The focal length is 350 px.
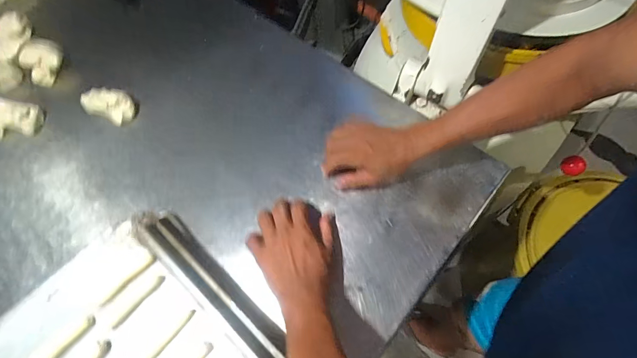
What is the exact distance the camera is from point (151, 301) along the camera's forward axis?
41.2cm

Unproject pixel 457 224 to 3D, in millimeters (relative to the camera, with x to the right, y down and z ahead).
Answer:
(206, 67, 510)

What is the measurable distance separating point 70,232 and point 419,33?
652 millimetres

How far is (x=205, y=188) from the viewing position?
55.4 cm

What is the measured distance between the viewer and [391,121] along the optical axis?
1.954 ft

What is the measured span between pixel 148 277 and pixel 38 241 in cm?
25.0

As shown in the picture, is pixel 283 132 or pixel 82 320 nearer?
pixel 82 320

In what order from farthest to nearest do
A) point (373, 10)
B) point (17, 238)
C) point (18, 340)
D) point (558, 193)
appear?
point (373, 10), point (558, 193), point (17, 238), point (18, 340)

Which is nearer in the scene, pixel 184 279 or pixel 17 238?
pixel 184 279

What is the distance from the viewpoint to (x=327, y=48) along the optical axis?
152.3 cm

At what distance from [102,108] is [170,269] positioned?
34.1 centimetres

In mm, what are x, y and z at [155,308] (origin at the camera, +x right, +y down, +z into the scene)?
(-185, 147, 409)

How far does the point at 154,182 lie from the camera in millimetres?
576

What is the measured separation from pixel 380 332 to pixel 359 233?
0.133 meters

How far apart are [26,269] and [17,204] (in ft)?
0.344

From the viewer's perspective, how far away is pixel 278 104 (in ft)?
2.028

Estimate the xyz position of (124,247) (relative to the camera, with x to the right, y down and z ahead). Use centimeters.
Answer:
(-23.8, 8.4, 44.3)

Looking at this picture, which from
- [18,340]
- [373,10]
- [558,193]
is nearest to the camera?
[18,340]

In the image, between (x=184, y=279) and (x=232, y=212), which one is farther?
(x=232, y=212)

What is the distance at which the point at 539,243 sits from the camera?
73.3cm

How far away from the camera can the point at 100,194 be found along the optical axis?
1.869ft

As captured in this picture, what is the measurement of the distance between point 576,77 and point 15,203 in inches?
30.37

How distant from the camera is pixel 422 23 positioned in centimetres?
59.0
